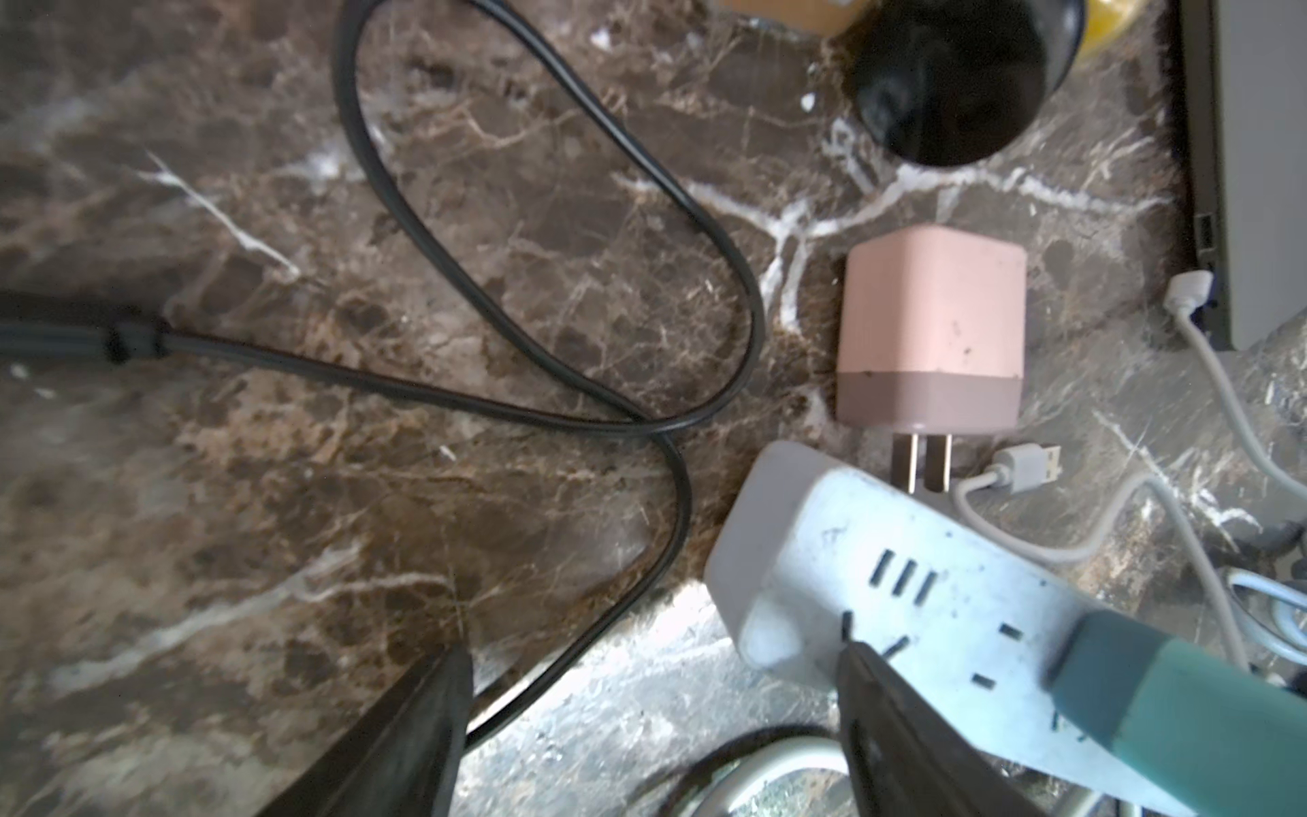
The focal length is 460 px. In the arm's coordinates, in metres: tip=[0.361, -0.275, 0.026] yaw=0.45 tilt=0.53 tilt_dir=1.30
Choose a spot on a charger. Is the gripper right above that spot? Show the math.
Charger: at (1167, 700)
Spot straight below the gripper: (623, 626)
Error right in the image: about 0.095 m
Error up in the image: about -0.004 m
Image right, in the arm's axes = (cos(yaw), sin(yaw)) = (cos(0.45), sin(0.45)) = (0.900, 0.435)
Image up, in the arm's axes = (-sin(yaw), cos(yaw)) = (-0.435, 0.900)
Move = error right * image right + error up * image up = 0.095 * (0.900, 0.435) + (-0.004) * (-0.435, 0.900) = (0.087, 0.038) m
Goal = tip + move = (0.361, -0.275) + (0.087, 0.038) = (0.448, -0.237) m
Distance to move = sqrt(0.087^2 + 0.038^2) = 0.095 m
Lined up (within 0.02 m)? 0.095 >= 0.02, so no
